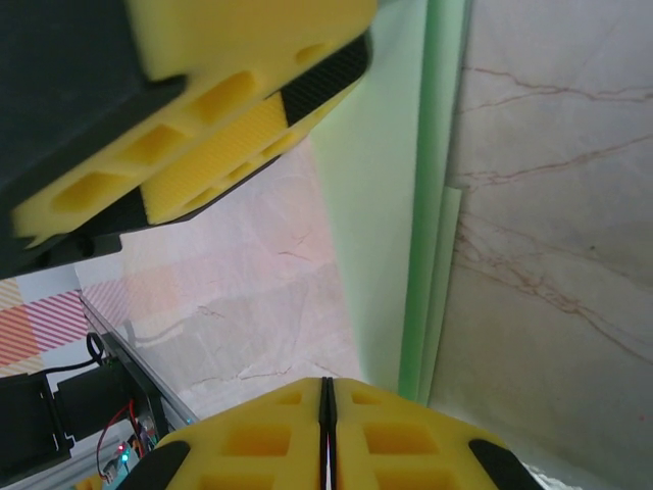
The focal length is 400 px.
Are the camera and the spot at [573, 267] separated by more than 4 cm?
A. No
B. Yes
B
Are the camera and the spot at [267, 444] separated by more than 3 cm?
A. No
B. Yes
B
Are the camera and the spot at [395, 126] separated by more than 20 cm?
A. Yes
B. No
B
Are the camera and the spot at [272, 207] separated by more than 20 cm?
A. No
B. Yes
A
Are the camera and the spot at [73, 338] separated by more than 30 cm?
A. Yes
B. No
A
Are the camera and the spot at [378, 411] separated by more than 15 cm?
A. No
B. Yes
A
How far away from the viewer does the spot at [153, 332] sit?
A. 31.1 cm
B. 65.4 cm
A
